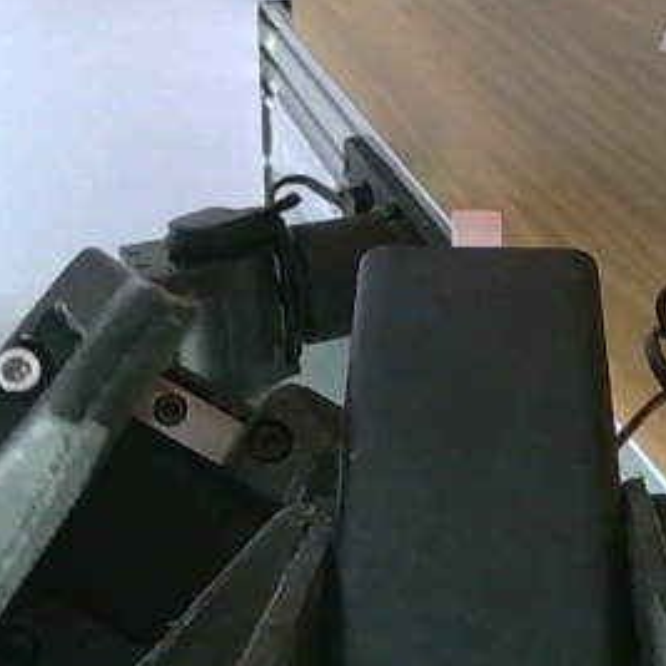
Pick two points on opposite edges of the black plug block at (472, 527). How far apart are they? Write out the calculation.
Actual size: about 2.5 cm
Edges: (335, 527), (624, 527)
Size in the image = 624 - 335 = 289 px
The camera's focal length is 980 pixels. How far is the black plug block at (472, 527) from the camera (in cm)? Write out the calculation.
Distance = focal length * actual size / size in the image = 980 * 2.5 / 289 = 8.5 cm
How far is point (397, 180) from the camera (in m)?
0.533
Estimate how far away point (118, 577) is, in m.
0.152
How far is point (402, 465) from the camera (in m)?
0.087
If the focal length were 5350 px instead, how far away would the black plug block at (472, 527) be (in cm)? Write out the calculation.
Distance = focal length * actual size / size in the image = 5350 * 2.5 / 289 = 46.3 cm
